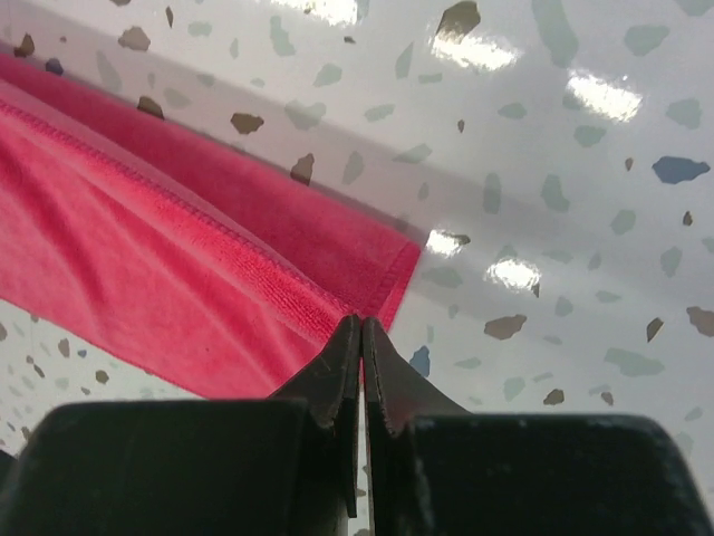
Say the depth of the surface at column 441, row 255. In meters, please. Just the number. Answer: 0.226
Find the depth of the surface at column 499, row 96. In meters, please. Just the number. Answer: 0.191
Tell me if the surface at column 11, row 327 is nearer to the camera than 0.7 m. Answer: yep
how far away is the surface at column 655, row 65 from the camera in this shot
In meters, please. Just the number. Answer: 0.169
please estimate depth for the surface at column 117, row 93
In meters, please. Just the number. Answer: 0.250
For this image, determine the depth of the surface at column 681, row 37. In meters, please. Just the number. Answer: 0.164
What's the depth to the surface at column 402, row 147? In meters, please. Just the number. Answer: 0.212
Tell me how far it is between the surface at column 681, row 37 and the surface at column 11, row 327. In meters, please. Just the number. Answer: 0.488
